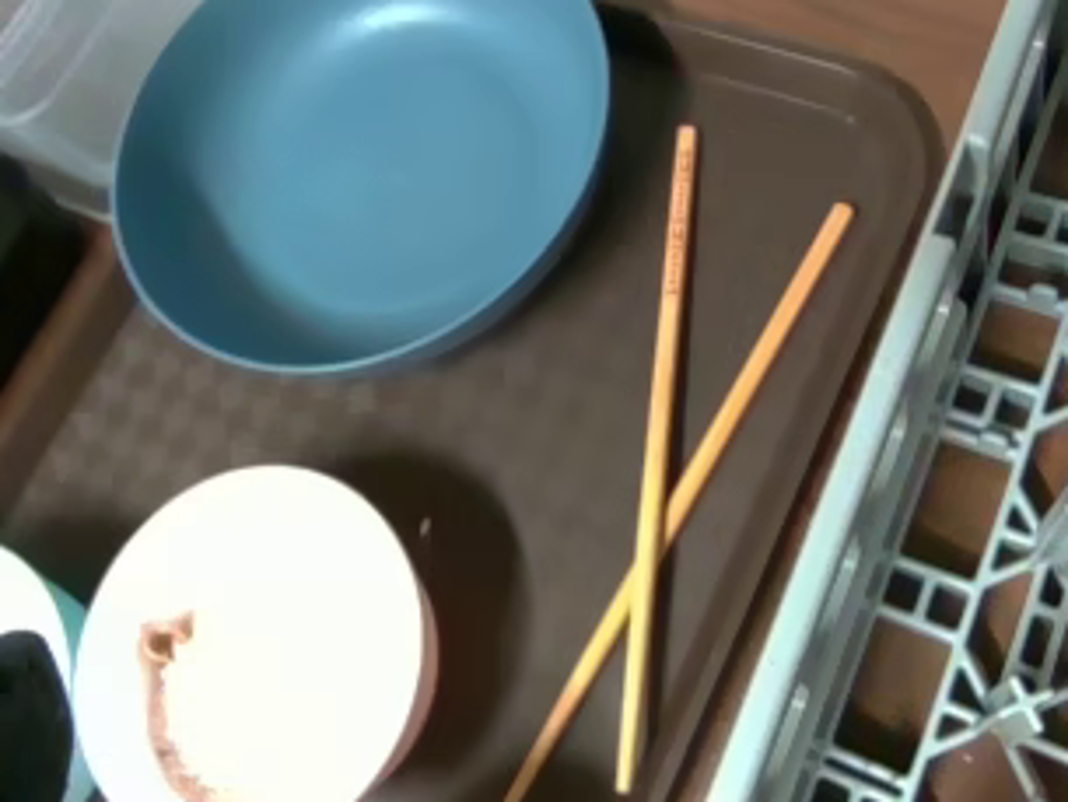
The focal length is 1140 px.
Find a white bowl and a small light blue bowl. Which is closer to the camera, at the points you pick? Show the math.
White bowl: pixel (271, 548), depth ≈ 40.0 cm
Small light blue bowl: pixel (372, 110), depth ≈ 48.4 cm
Comparison: 40.0 < 48.4
Closer to the camera: white bowl
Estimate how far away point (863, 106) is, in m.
0.431
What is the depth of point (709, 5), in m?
0.470
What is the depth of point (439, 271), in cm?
44.7
